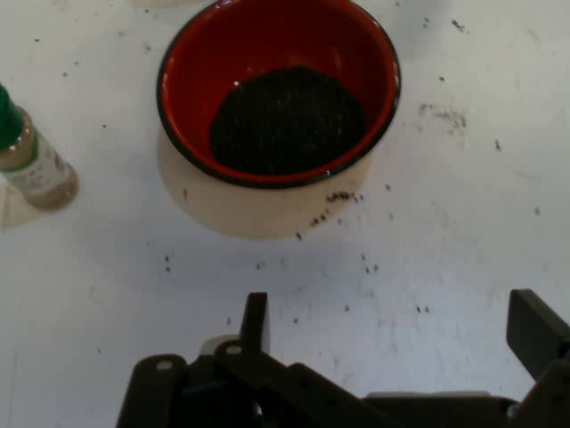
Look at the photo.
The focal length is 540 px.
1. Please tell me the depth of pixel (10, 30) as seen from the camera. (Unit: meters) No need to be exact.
0.46 m from the camera.
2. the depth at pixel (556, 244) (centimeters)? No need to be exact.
That's 35 cm.
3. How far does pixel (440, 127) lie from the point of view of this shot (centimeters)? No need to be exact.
Maybe 39 cm.
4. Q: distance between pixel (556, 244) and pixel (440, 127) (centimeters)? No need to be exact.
About 11 cm.
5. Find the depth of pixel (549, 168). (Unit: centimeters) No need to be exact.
It's roughly 38 cm from the lens.
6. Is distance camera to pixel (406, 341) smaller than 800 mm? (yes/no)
yes
